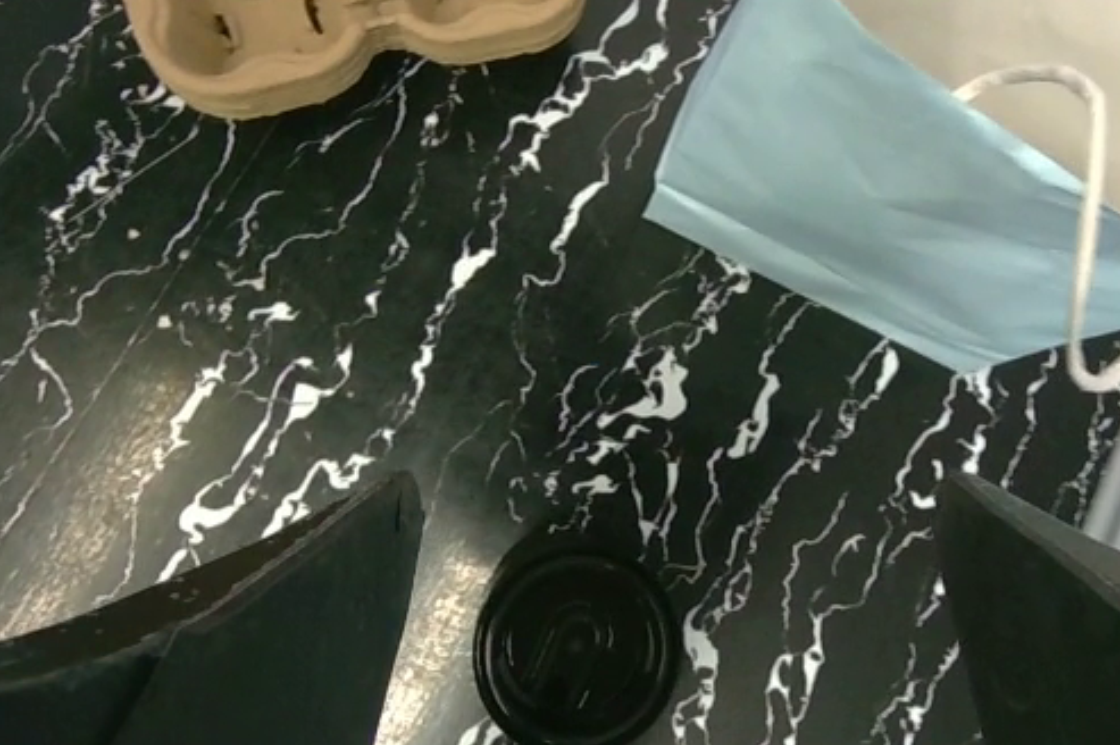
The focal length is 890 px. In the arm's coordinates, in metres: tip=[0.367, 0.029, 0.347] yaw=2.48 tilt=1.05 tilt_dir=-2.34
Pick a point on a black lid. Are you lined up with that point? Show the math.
Black lid: pixel (573, 628)
Where the gripper would land if lowered straight down: (563, 515)
Error right in the picture ≈ 0.002 m
Error up in the picture ≈ -0.051 m
Picture right, in the arm's axes = (cos(yaw), sin(yaw)) = (cos(2.48), sin(2.48)) = (-0.789, 0.614)
Picture up, in the arm's axes = (-sin(yaw), cos(yaw)) = (-0.614, -0.789)
Move = error right × picture right + error up × picture up = 0.002 × (-0.789, 0.614) + (-0.051) × (-0.614, -0.789) = (0.030, 0.041) m
New position = tip + move = (0.367, 0.029) + (0.030, 0.041) = (0.397, 0.070) m
Length of the move = √(0.030² + 0.041²) = 0.051 m
Lined up (within 0.02 m)? 0.051 ≥ 0.02, so no
